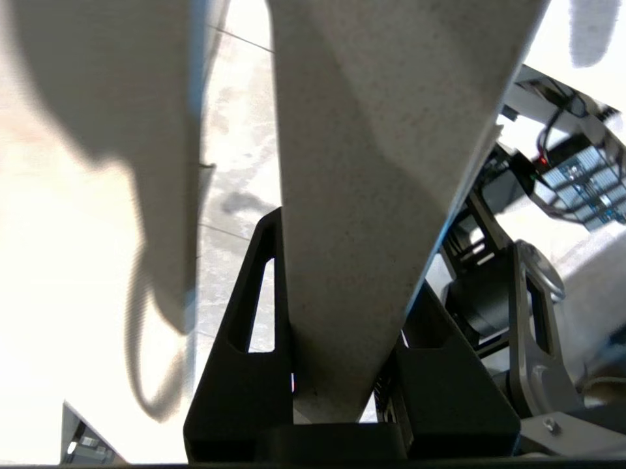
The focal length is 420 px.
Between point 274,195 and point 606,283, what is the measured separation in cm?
113.4

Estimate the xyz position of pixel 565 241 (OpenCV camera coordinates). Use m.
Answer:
(0.767, 0.023, 1.338)

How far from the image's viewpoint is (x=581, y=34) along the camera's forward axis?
0.587 feet

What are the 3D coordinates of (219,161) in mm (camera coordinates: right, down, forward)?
(-271, -207, 1183)

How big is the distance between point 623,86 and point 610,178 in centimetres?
80.3

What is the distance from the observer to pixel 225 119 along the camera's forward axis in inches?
43.43

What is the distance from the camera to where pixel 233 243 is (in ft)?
4.477

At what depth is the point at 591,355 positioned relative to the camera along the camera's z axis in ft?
5.544

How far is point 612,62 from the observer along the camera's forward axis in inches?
7.27

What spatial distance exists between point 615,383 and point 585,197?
1.275 m

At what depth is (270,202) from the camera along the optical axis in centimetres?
123.9

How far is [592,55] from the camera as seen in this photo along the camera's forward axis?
184 millimetres

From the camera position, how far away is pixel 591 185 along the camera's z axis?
34.22 inches

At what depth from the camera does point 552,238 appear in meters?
1.328

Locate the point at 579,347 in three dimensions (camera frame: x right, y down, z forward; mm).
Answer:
(1011, 432, 1667)
